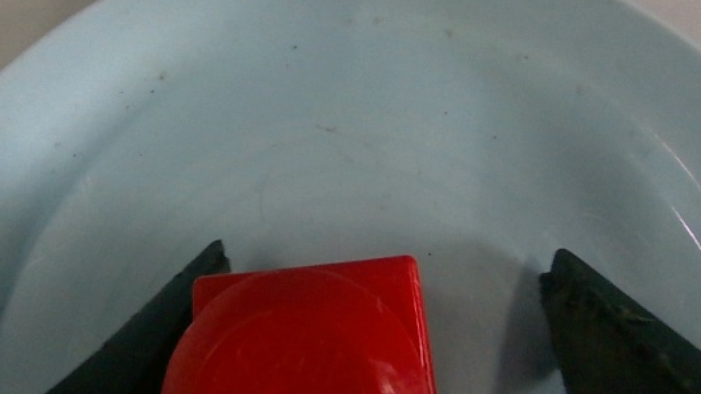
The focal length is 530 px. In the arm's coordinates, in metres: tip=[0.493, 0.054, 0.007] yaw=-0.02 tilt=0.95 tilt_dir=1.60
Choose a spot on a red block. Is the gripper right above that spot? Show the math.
Red block: pixel (301, 364)
Where the gripper would land: (385, 265)
Error right in the picture ~ -0.011 m
Error up in the picture ~ -0.019 m
Picture right, in the arm's axes = (cos(yaw), sin(yaw)) = (cos(-0.02), sin(-0.02)) = (1.000, -0.020)
Picture up, in the arm's axes = (-sin(yaw), cos(yaw)) = (0.020, 1.000)
Move = error right * picture right + error up * picture up = -0.011 * (1.000, -0.020) + (-0.019) * (0.020, 1.000) = (-0.011, -0.019) m
New position = tip + move = (0.493, 0.054) + (-0.011, -0.019) = (0.482, 0.035) m
Length of the move = sqrt((-0.011)**2 + (-0.019)**2) = 0.022 m
Lined up (within 0.02 m)? 0.022 >= 0.02, so no
